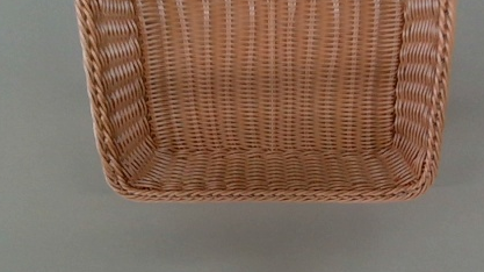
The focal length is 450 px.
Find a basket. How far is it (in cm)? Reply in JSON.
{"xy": [267, 73], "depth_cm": 48.3}
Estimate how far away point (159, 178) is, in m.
0.481
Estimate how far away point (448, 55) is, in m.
0.426
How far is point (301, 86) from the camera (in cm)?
49.0
